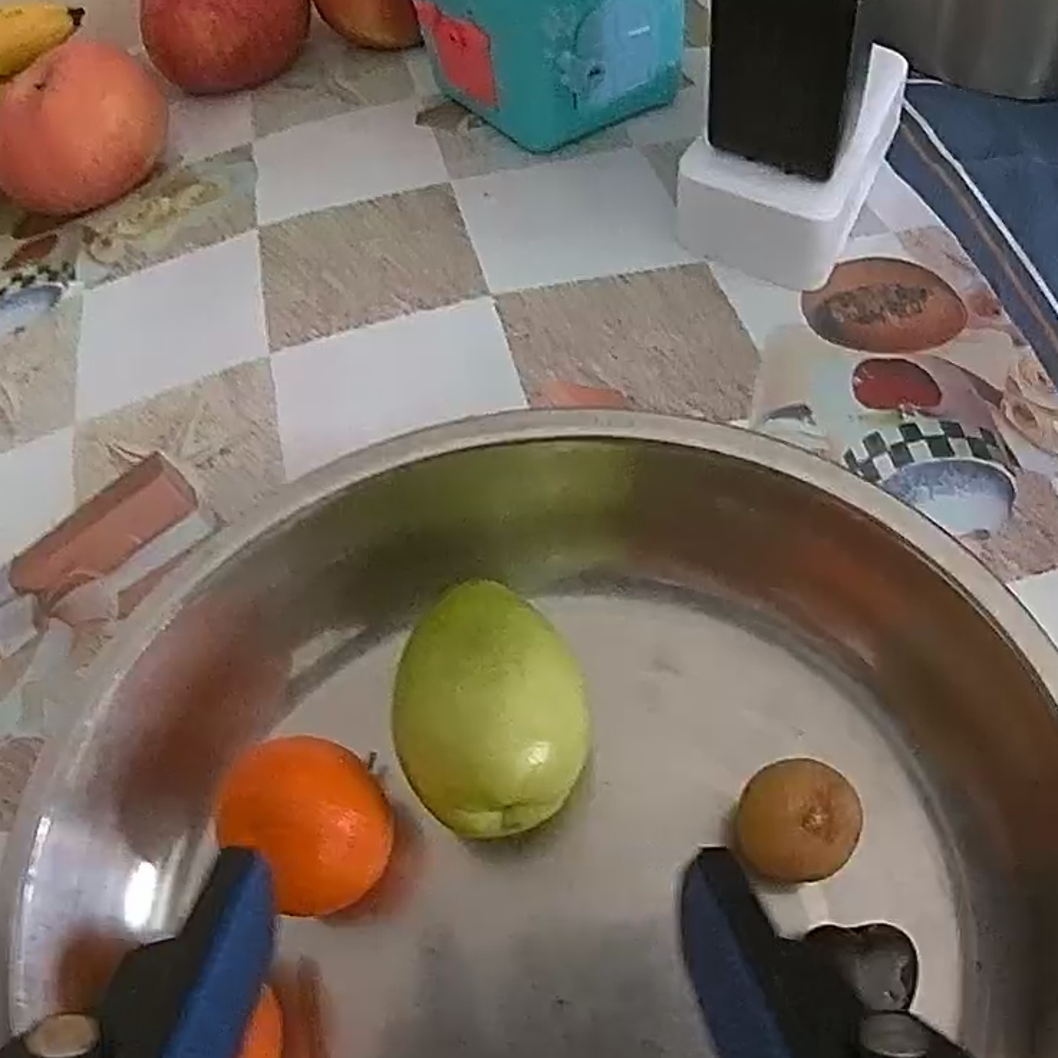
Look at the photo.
Q1. The green pear — how wide is it in reality?
[A] 0.8 cm [B] 3.7 cm [C] 1.3 cm [D] 2.2 cm
A1. B

Q2. Can you measure the green pear near (493, 727) to the brown fruit near (797, 810)?
[A] 6.0 cm [B] 1.4 cm [C] 2.3 cm [D] 3.7 cm
A2. A

Q3. camera to the green pear distance pls
[A] 15.9 cm [B] 10.6 cm [C] 23.7 cm
A3. A

